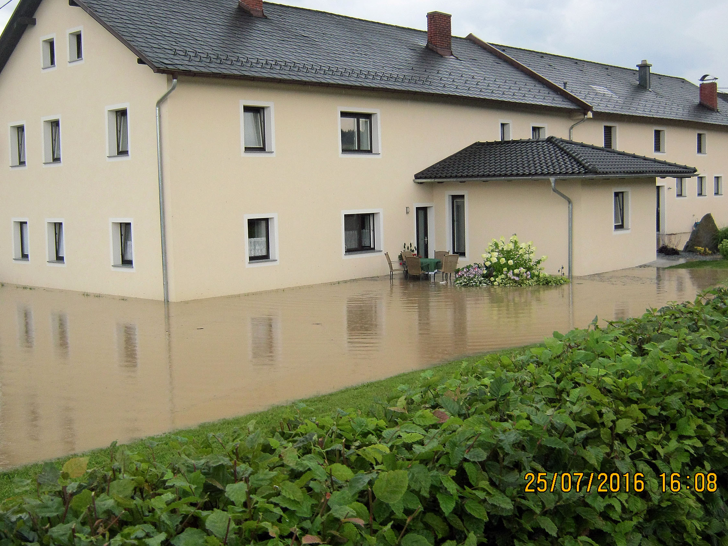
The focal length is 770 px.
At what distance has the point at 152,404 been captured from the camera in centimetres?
874

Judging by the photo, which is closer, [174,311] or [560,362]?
[560,362]

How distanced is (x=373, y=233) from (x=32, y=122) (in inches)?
391

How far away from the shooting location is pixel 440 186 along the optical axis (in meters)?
22.7

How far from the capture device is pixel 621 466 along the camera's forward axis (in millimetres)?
3066

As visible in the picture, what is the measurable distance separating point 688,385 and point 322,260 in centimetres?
1644

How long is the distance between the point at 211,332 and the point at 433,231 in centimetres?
1084

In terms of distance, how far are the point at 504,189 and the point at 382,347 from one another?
1074cm

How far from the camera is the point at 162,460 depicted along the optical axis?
19.6 ft

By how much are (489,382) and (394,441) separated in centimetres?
78

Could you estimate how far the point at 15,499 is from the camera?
2.58 meters

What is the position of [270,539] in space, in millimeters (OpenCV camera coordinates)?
(-289, 822, 2393)

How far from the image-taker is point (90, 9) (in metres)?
17.5

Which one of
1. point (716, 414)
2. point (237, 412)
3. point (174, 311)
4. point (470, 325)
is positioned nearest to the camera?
point (716, 414)

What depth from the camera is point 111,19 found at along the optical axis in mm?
17283

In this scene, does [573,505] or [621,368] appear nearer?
[573,505]

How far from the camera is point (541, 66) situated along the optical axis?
31.2 m

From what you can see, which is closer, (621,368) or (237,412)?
(621,368)

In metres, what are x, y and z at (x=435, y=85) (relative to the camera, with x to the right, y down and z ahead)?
(2.12, -5.53, 22.70)

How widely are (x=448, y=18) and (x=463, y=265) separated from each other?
1008 centimetres

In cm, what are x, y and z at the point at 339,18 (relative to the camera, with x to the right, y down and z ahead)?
(-80, -832, 2512)

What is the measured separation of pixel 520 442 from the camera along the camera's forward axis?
295 centimetres

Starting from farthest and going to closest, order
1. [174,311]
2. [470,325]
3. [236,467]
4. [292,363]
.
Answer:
[174,311], [470,325], [292,363], [236,467]
